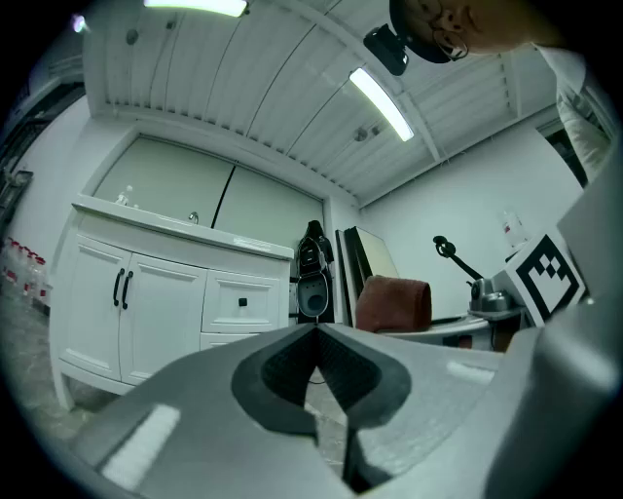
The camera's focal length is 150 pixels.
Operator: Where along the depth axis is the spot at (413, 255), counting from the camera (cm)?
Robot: 225.0 centimetres
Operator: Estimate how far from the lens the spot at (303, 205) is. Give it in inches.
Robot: 105.3 inches
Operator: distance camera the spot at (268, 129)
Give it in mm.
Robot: 1852 millimetres
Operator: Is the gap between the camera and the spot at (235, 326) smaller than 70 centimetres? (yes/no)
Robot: Yes
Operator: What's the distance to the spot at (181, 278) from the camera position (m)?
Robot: 0.404 metres
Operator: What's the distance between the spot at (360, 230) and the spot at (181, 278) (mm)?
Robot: 2366 millimetres
